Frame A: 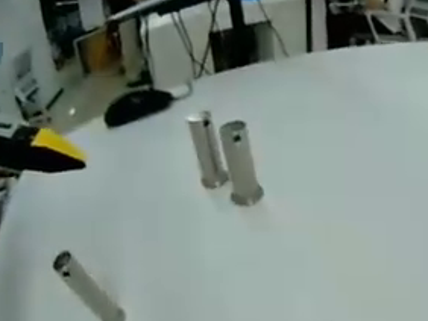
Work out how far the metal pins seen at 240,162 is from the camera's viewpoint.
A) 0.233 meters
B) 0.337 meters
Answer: A
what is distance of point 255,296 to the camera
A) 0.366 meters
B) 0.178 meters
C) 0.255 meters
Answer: B
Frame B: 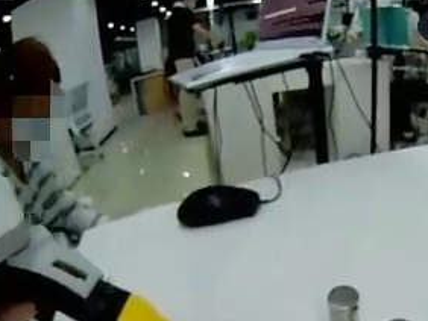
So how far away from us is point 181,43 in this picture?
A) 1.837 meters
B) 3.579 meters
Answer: B
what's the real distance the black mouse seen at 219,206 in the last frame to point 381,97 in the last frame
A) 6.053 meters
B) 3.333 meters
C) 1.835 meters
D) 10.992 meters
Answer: C
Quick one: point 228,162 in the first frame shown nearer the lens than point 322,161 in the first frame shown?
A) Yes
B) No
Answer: A
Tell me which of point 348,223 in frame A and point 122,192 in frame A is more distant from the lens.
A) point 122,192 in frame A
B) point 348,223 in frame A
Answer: A
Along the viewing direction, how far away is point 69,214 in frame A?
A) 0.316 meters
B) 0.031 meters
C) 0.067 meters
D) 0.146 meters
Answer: A
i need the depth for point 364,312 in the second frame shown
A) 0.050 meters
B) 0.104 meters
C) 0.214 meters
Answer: C
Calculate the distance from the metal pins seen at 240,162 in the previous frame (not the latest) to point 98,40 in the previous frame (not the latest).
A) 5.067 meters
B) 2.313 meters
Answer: A
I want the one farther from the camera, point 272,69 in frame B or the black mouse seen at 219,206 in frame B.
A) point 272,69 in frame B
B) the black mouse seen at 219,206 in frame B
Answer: A
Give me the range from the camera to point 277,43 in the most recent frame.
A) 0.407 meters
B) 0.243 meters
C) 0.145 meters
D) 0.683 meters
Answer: D
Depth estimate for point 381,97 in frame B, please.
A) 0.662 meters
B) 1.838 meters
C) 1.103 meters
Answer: B
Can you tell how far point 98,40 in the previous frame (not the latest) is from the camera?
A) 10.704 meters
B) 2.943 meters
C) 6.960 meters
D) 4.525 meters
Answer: D
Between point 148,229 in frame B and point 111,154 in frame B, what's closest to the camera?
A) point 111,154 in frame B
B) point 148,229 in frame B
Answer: B
